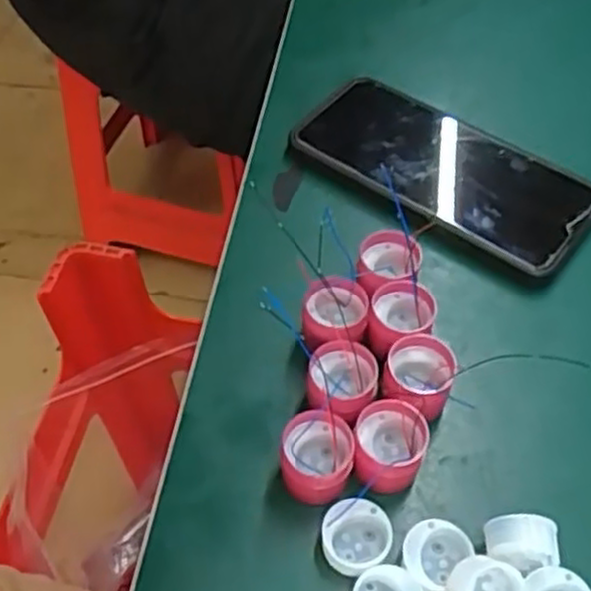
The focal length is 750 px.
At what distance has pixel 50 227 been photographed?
1.376 meters

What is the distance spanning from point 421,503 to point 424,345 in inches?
2.65

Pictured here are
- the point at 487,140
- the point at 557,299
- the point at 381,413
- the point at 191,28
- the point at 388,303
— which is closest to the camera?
the point at 381,413

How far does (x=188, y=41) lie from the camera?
831 millimetres

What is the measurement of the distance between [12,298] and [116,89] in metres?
0.541

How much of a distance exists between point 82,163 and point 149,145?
466 millimetres

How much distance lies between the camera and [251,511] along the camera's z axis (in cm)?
31.7

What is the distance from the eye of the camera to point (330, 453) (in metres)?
0.318

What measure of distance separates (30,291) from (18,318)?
68mm

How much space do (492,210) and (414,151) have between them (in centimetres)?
5.8

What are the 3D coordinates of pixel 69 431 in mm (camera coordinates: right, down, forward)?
(-234, 141, 770)

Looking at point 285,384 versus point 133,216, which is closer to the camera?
point 285,384

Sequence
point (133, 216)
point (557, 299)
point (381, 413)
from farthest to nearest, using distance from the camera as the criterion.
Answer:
point (133, 216), point (557, 299), point (381, 413)

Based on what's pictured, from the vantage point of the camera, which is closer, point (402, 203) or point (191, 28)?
point (402, 203)

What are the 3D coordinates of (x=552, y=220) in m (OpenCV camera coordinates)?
(0.135, -0.040, 0.398)

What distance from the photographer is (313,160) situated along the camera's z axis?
42.9cm

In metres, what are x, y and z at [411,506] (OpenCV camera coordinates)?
(0.049, 0.090, 0.321)

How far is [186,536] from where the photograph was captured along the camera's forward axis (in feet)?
1.014

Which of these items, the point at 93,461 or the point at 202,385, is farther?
the point at 93,461

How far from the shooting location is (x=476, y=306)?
384 millimetres

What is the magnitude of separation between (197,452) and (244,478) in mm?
23

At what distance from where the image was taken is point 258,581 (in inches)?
11.85

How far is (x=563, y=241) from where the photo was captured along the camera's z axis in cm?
39.0
